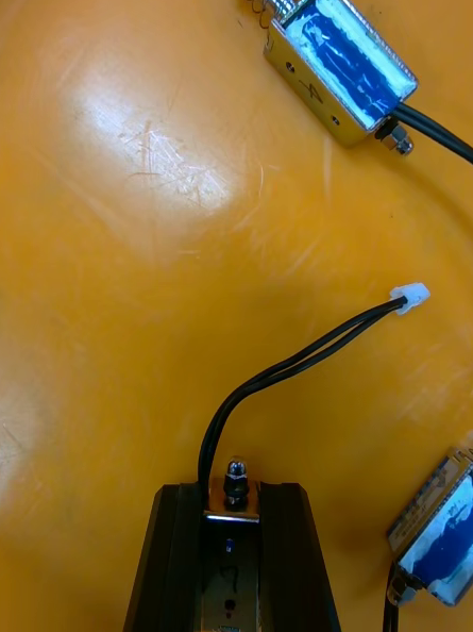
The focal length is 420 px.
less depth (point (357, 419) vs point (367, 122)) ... point (367, 122)
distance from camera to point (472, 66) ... 0.095 metres
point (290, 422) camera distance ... 0.106 metres
